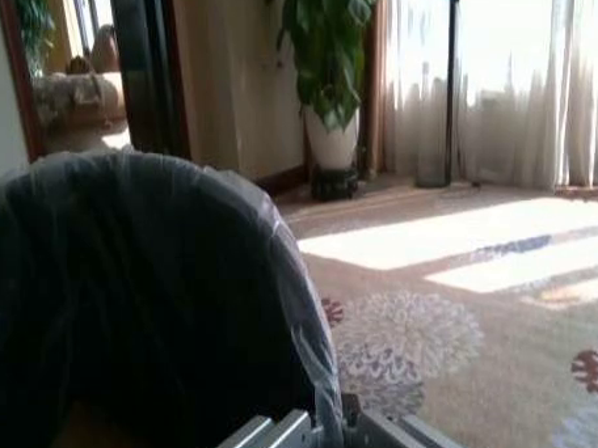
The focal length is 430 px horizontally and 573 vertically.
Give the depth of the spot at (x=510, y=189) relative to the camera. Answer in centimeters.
232.2 centimeters.
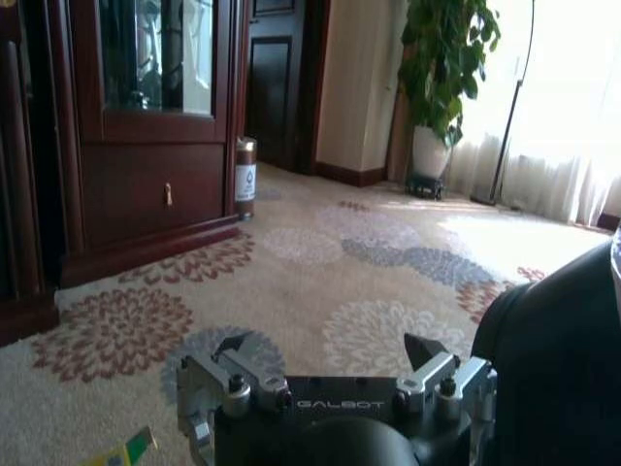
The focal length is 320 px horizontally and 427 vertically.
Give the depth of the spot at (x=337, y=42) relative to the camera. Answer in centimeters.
244.1 centimeters.
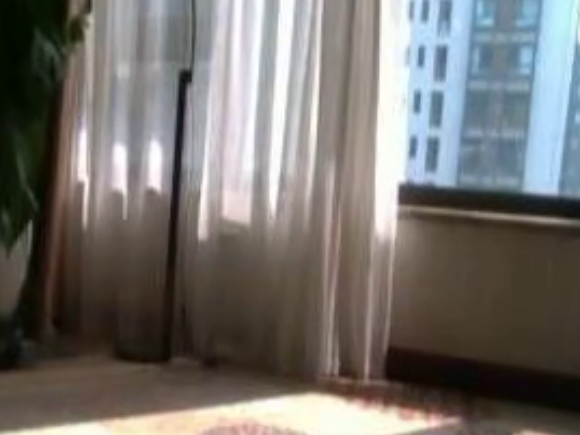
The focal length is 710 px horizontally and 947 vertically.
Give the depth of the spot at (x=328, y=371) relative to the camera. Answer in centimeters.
253.5 centimeters.
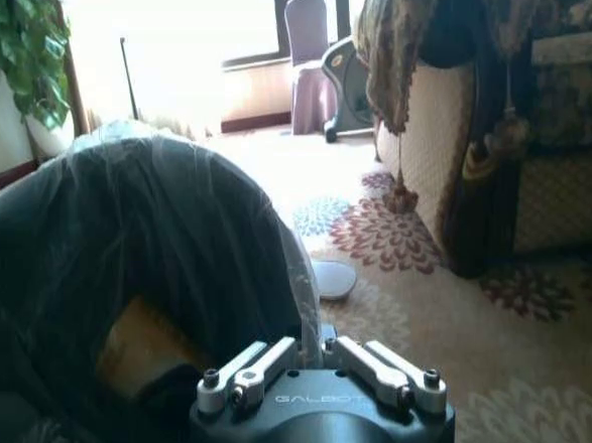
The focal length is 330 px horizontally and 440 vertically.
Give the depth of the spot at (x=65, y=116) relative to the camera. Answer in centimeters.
273.9 centimeters.
